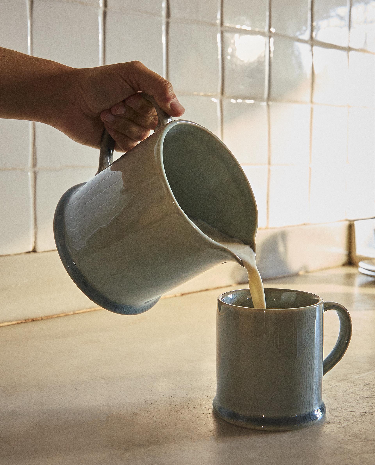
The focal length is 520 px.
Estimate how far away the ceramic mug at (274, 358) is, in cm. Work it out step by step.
Edges: (282, 288), (282, 430)
Real span ≈ 12.1 cm
Span in the image = 430 − 288 = 142 px
Distance = focal length × real span ÷ span in the image = 520 × 12.1 ÷ 142 = 44.3 cm
